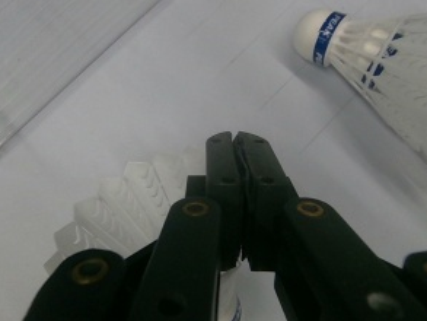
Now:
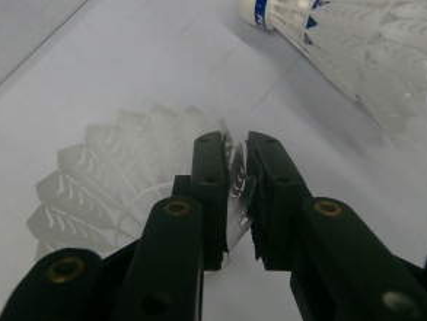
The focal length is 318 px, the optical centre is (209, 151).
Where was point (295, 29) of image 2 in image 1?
[358, 73]
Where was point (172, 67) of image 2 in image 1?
[221, 99]
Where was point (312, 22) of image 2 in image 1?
[380, 69]
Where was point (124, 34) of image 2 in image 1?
[171, 61]
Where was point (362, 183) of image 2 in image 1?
[416, 231]
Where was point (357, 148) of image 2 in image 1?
[412, 194]
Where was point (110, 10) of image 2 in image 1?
[156, 35]
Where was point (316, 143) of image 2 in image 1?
[370, 187]
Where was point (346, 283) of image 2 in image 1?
on the gripper
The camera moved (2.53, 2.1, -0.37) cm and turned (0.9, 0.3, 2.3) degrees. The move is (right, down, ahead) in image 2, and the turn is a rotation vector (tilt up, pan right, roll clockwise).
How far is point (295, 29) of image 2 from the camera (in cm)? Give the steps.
In image 1: (358, 73)
Lens distortion: small
Corrected for the turn = (358, 73) rotated by (-0.9, -0.3, -2.3) degrees = (352, 73)
Shift in x = 352 - 295 = 57 px
Pixels from centre = 352 - 209 = 143 px
Depth = (focal length * move right - pixels from centre * move ahead) / shift = (318 * 2.53 - 143 * (-0.37)) / 57 = (804.54 - (-52.91)) / 57 = 857.45 / 57 = 15.0 cm
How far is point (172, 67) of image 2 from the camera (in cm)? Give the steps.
In image 1: (221, 99)
Lens distortion: small
Corrected for the turn = (221, 99) rotated by (-0.9, -0.3, -2.3) degrees = (217, 104)
Shift in x = 217 - 172 = 45 px
Pixels from centre = 217 - 209 = 8 px
Depth = (focal length * move right - pixels from centre * move ahead) / shift = (318 * 2.53 - 8 * (-0.37)) / 45 = (804.54 - (-2.96)) / 45 = 807.5 / 45 = 17.9 cm
